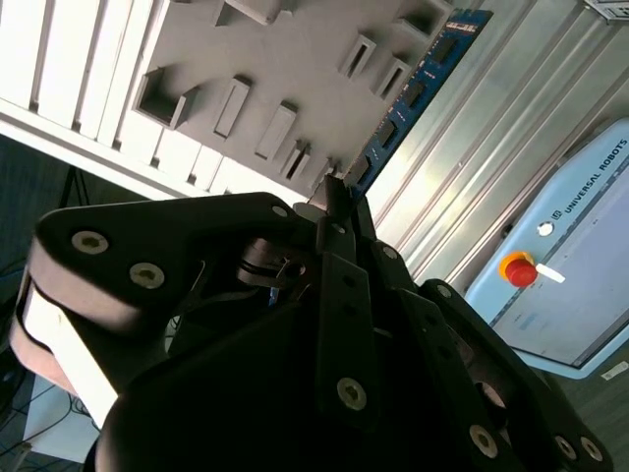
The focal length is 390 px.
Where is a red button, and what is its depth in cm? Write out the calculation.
Location: (521, 270)
Edge pixels: (511, 262), (531, 283)
Apparent size = √((531 - 511)² + (283 - 262)²) = 29 px
Real size ≈ 2.9 cm
Distance from the camera = focal length · real size / apparent size = 390 · 2.9 / 29 = 39.0 cm
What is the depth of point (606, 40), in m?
0.340
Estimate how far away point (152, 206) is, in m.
0.091
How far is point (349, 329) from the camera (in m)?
0.081
